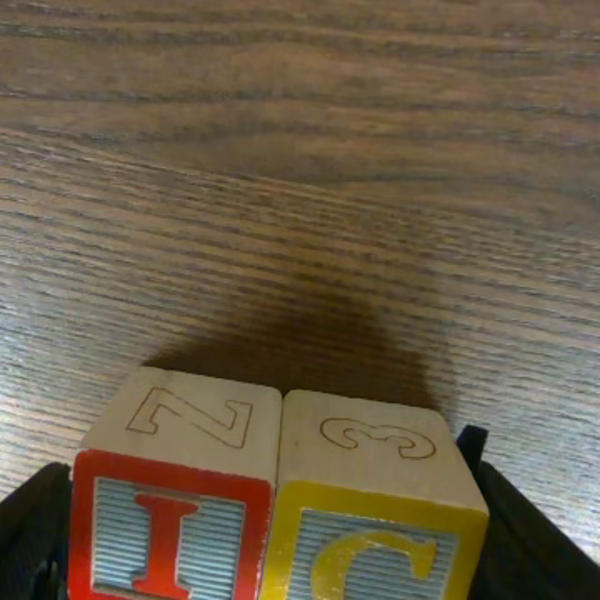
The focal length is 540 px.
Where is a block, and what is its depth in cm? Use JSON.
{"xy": [379, 509], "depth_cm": 7.6}
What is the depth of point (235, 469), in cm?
7.8
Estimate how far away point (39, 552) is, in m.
0.075
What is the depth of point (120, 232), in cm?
9.9
